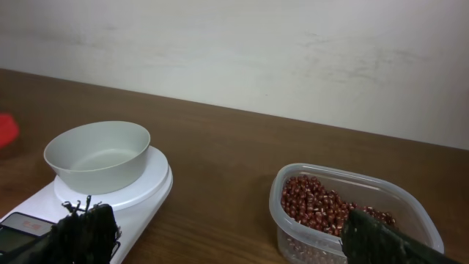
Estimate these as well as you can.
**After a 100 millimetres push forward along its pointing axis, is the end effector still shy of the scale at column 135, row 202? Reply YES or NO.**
YES

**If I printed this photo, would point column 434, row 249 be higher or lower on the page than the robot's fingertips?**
Lower

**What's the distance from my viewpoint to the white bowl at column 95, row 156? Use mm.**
Roughly 347 millimetres

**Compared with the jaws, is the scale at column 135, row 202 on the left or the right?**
Left

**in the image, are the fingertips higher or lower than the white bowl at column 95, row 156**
Lower

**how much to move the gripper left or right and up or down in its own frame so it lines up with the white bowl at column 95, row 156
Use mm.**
203 millimetres left / 107 millimetres down

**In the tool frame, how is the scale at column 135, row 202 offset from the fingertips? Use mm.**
119 millimetres left / 127 millimetres down / 155 millimetres forward

